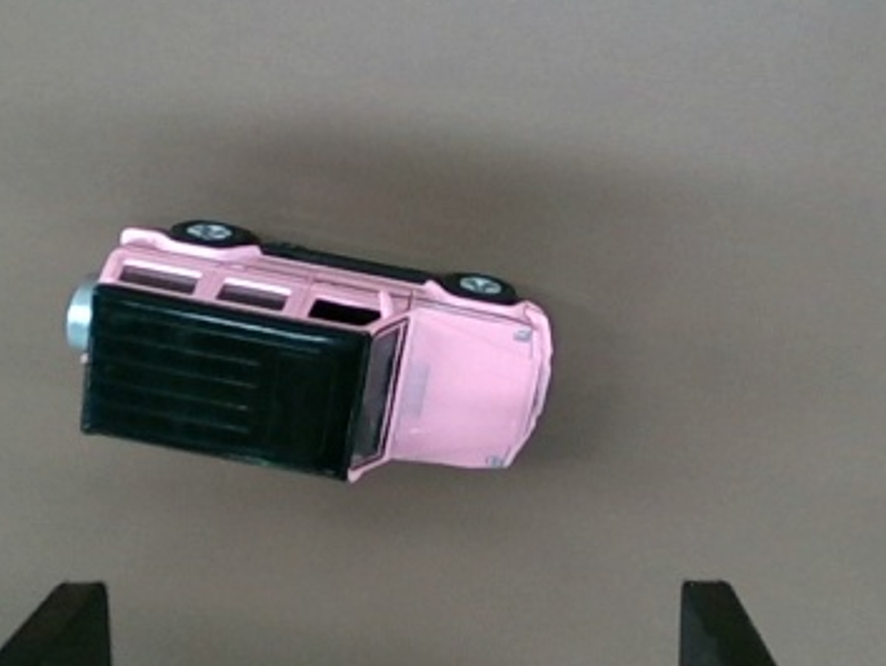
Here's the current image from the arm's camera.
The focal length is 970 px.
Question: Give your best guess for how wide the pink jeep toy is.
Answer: ~6.2cm

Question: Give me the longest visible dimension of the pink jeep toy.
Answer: ~13.0cm

